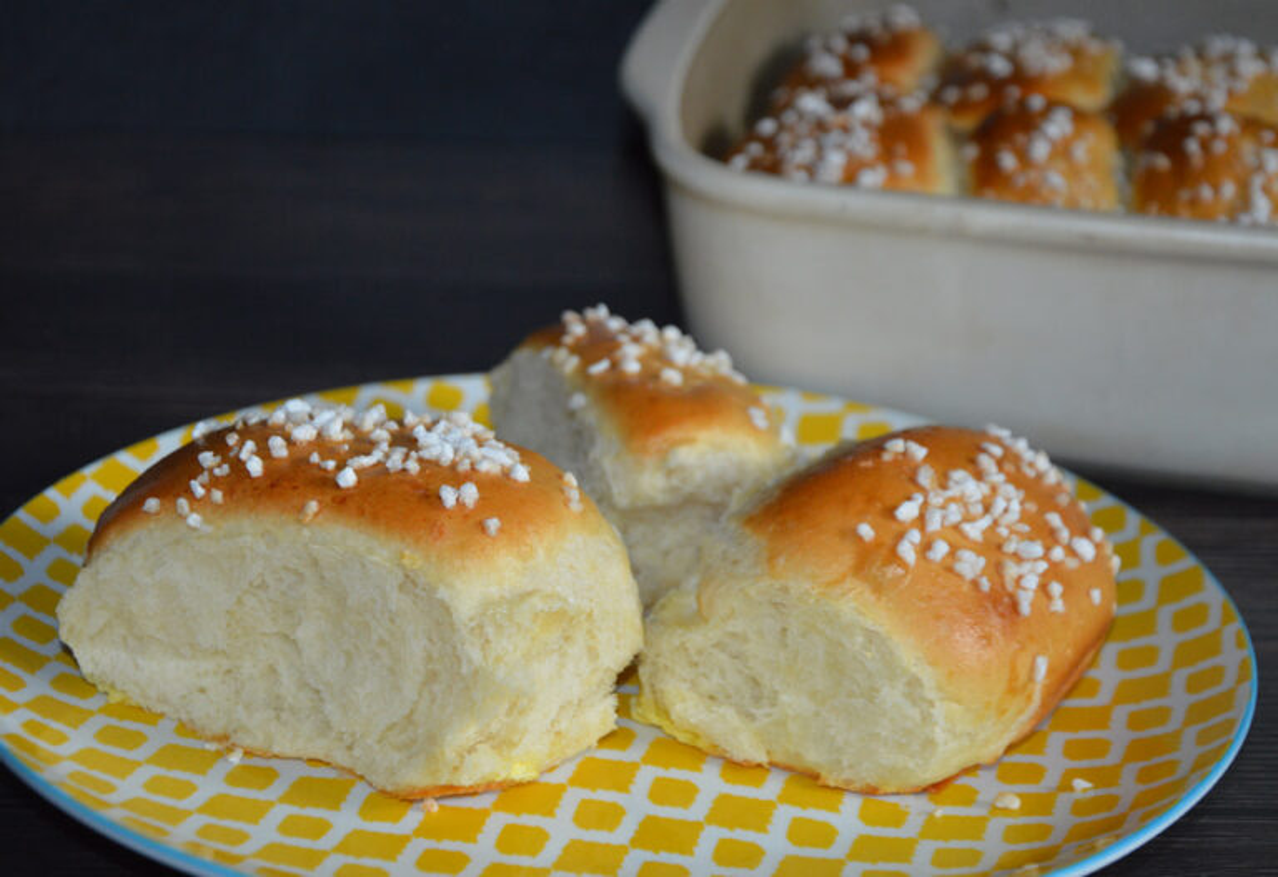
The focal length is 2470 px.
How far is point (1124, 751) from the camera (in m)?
0.41
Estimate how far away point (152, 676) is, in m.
0.41
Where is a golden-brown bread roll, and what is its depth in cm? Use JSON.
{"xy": [363, 601], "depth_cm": 39.7}
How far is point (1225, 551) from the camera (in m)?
0.49
